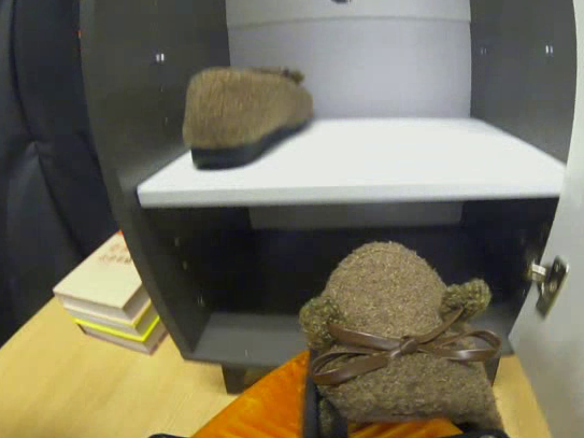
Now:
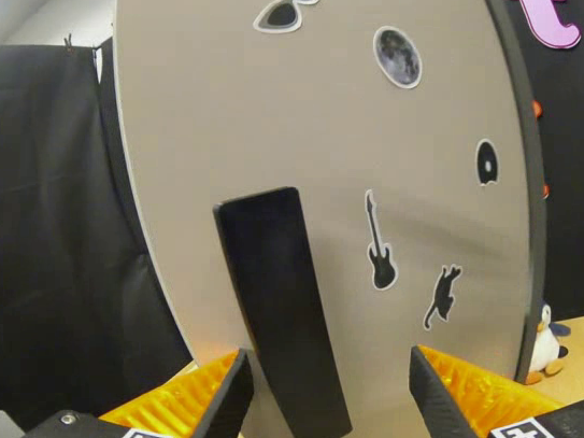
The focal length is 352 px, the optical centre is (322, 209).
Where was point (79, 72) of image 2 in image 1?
out of view
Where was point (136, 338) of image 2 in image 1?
[23, 252]
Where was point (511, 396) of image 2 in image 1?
moved
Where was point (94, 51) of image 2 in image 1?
out of view
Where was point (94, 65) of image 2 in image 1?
out of view
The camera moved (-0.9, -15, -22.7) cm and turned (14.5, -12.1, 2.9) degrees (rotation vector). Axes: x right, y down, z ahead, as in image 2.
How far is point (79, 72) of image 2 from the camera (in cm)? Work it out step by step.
Match in image 1: out of view, so can't triangulate
Depth by eye ~ 100.4 cm
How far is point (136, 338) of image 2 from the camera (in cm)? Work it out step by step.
Match in image 1: (23, 252)
Lens distortion: too large to triangulate
Depth by eye ~ 104.2 cm
